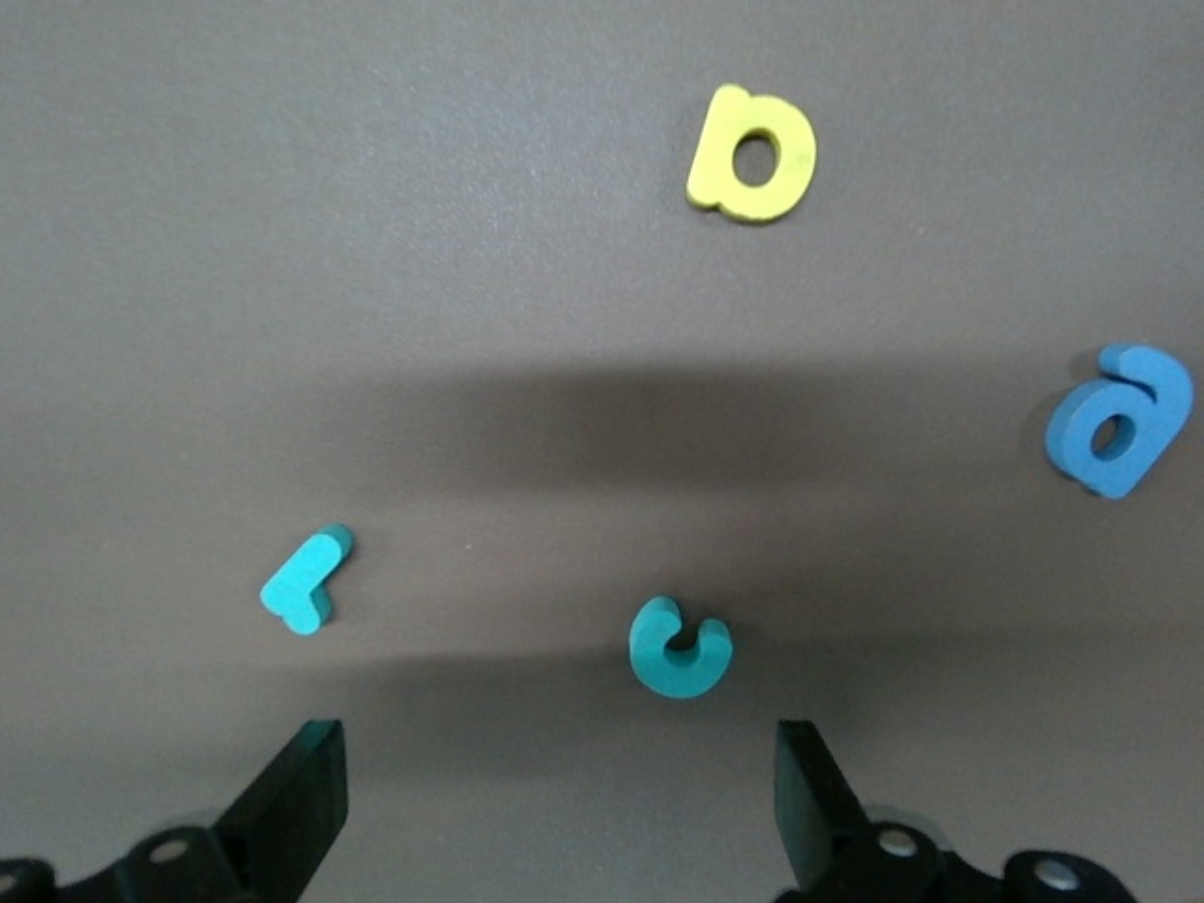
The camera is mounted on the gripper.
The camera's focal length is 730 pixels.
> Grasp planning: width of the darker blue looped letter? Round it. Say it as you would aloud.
three centimetres
